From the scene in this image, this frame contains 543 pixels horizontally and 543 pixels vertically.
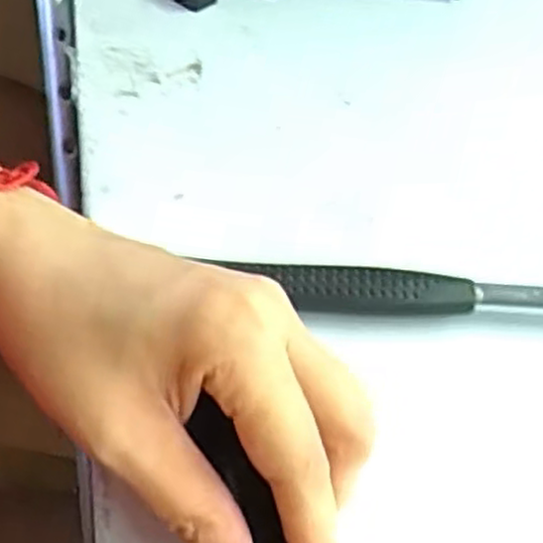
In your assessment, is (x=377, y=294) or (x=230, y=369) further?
(x=377, y=294)

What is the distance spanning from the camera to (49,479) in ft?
3.253

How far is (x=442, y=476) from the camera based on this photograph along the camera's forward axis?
1.033 ft

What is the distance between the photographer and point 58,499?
3.263ft

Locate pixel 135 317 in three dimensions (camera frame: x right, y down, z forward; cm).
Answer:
(-3.6, 1.2, 19.6)

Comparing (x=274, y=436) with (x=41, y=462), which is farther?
(x=41, y=462)

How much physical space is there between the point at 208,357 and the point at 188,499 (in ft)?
0.133

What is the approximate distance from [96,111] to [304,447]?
265 mm

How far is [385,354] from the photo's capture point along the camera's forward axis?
309mm

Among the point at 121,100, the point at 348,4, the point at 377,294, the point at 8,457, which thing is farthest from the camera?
the point at 8,457

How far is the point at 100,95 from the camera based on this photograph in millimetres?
405

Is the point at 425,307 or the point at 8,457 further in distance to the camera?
the point at 8,457

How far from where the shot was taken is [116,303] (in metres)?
0.200

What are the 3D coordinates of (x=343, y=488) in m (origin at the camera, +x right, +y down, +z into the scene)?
(0.020, 0.061, 0.205)

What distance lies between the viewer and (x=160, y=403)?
19.7 centimetres

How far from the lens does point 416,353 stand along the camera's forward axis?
310 millimetres

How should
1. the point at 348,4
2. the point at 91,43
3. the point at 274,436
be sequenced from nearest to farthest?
the point at 274,436 → the point at 91,43 → the point at 348,4

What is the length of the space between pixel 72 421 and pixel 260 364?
0.176 feet

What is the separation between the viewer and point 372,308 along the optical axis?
300 millimetres

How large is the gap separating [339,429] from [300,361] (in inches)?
0.84

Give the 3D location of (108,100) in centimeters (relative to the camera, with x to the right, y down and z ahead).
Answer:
(-8.8, -9.2, 40.1)

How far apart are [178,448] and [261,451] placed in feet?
0.081

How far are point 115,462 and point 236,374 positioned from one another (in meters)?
0.042
